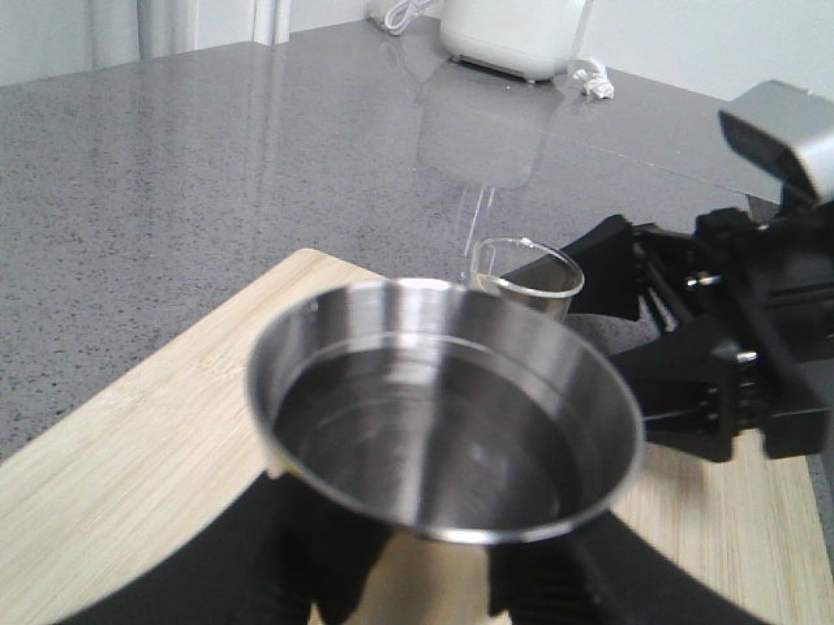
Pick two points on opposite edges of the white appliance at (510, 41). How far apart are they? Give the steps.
Actual span ≈ 20.6 cm
Edges: (442, 41), (579, 41)
Apparent span = 579 - 442 = 137 px
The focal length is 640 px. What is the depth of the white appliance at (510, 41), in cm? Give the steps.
Depth = focal length * actual span / apparent span = 640 * 20.6 / 137 = 96.2 cm
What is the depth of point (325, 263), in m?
0.359
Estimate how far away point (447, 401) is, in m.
0.101
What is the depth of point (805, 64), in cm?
114.3
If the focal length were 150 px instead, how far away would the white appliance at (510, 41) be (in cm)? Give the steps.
Depth = focal length * actual span / apparent span = 150 * 20.6 / 137 = 22.6 cm
